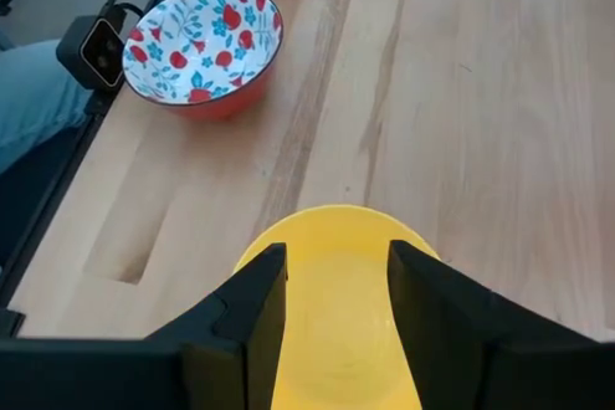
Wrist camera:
Query: Tell me how far the end effector's fingertips are from the plain yellow bowl near (331, 298). (in cm)
Result: 14.1 centimeters
